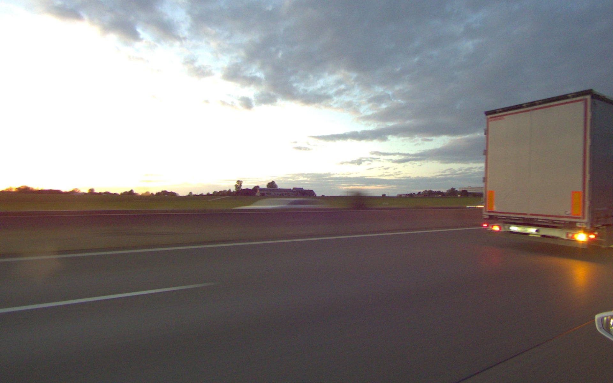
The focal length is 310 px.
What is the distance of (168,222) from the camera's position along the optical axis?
28.9 ft

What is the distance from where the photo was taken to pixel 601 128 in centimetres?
778

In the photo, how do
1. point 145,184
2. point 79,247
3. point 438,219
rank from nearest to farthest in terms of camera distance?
point 79,247
point 438,219
point 145,184

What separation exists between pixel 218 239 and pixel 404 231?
721 cm

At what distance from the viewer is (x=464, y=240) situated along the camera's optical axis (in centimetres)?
1046

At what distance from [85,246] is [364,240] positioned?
7.63 metres

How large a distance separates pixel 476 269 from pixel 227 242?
6.53 metres

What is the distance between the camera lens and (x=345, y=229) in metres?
11.8

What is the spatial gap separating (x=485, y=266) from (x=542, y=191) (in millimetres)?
2031

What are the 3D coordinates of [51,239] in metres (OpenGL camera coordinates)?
(-6.09, -1.05, -7.45)

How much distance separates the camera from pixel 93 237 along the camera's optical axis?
7.90 meters

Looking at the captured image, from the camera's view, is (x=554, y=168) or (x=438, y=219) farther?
(x=438, y=219)

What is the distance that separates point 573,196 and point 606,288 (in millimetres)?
2628

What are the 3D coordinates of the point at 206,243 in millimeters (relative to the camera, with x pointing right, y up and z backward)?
(-2965, -1368, -9075)

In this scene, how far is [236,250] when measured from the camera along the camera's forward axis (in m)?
7.93

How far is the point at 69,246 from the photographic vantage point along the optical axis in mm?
7535

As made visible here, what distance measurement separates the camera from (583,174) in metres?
7.38

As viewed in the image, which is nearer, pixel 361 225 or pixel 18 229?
pixel 18 229

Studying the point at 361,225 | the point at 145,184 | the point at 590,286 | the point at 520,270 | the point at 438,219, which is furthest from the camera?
the point at 145,184

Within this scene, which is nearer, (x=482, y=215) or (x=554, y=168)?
(x=554, y=168)

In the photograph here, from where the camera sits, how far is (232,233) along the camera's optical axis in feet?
31.5

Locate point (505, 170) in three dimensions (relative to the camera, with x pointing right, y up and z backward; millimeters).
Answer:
(4820, 542, -7688)

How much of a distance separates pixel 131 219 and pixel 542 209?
995cm
